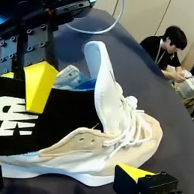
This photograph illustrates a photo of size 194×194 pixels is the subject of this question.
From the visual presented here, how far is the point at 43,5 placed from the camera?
13.1 centimetres

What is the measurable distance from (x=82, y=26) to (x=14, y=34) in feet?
1.685

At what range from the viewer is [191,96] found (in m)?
2.125

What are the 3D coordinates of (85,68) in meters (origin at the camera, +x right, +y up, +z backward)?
(-0.029, 0.071, -0.394)

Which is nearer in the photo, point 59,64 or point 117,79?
point 59,64

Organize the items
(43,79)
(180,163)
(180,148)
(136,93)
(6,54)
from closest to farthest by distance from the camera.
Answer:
(43,79)
(6,54)
(180,163)
(180,148)
(136,93)

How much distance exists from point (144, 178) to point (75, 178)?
158 millimetres

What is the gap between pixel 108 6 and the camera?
76.39 inches

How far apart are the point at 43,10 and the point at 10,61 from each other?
6.2 centimetres

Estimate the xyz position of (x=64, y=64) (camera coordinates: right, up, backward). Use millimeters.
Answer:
(-77, 80, -380)

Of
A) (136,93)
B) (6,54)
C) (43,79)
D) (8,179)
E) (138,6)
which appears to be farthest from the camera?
(138,6)

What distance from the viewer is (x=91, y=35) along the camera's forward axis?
56.3 centimetres

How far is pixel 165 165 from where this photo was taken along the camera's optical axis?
10.77 inches

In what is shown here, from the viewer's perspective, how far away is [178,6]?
6.591 ft

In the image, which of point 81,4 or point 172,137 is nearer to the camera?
point 81,4

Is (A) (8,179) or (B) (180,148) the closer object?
(A) (8,179)

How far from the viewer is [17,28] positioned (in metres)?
0.138

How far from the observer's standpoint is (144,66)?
0.524 metres

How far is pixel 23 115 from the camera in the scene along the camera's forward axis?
4.67 inches

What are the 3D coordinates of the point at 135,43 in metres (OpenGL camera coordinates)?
(0.177, 0.235, -0.663)

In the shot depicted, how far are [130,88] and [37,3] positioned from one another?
0.312m

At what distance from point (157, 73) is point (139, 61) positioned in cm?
7.5

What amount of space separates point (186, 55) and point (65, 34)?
3025 millimetres
